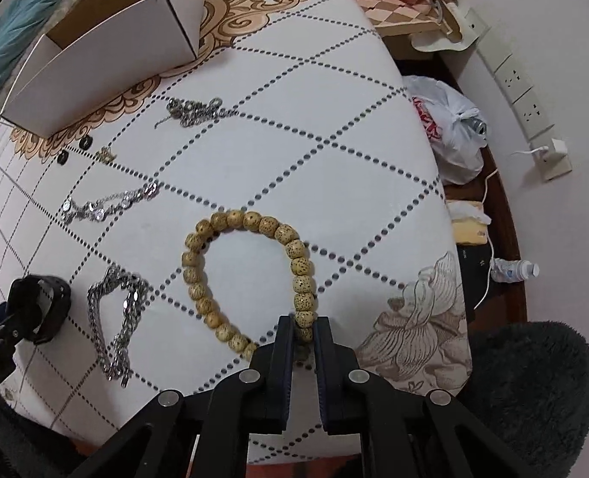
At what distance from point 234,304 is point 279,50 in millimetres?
170

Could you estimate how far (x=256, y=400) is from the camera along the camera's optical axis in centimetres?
6.6

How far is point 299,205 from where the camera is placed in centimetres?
13.5

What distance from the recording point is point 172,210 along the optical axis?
138 millimetres

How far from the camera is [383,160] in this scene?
0.445 feet

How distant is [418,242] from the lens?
128 millimetres

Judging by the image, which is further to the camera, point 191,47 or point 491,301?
point 491,301

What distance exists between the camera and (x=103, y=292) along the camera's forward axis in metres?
0.13

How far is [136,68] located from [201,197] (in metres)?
0.13

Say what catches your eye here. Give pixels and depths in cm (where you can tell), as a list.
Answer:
- wooden bead bracelet [236, 223]
- white table [305, 146]: 13.9 cm
- power strip [519, 94]
- plastic bag [454, 134]: 42.6 cm

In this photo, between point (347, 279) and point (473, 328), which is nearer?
point (347, 279)

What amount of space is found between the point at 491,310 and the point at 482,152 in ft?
1.31

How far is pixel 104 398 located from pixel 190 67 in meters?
0.24

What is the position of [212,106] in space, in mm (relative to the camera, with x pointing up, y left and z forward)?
(85, 52, 147)

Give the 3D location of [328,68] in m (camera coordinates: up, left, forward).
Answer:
(0.113, -0.021, 0.147)

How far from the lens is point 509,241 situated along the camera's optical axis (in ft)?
1.59

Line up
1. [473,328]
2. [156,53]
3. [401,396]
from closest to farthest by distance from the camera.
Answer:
[401,396]
[156,53]
[473,328]

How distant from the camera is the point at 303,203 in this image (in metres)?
0.14
